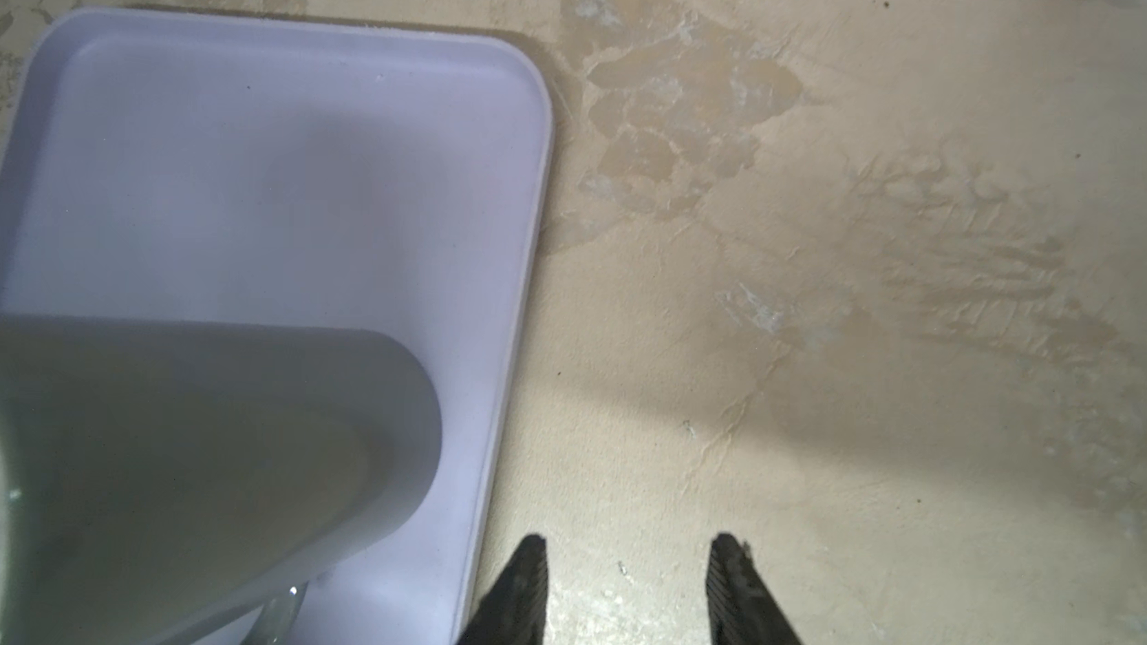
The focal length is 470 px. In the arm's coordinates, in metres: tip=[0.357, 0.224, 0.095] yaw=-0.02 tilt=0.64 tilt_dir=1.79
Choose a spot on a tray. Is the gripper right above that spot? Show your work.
Tray: at (261, 146)
Going straight down, the gripper lands at: (660, 483)
Gap right in the image ≈ -0.177 m
Gap up in the image ≈ 0.133 m
Image right, in the arm's axes = (cos(yaw), sin(yaw)) = (cos(-0.02), sin(-0.02)) = (1.000, -0.020)
Image up, in the arm's axes = (-sin(yaw), cos(yaw)) = (0.020, 1.000)
Move = gap right × image right + gap up × image up = -0.177 × (1.000, -0.020) + 0.133 × (0.020, 1.000) = (-0.174, 0.137) m
New position = tip + move = (0.357, 0.224) + (-0.174, 0.137) = (0.183, 0.361) m
Distance to move = √((-0.174)² + 0.137²) = 0.221 m
Lined up (within 0.02 m)? 0.221 ≥ 0.02, so no
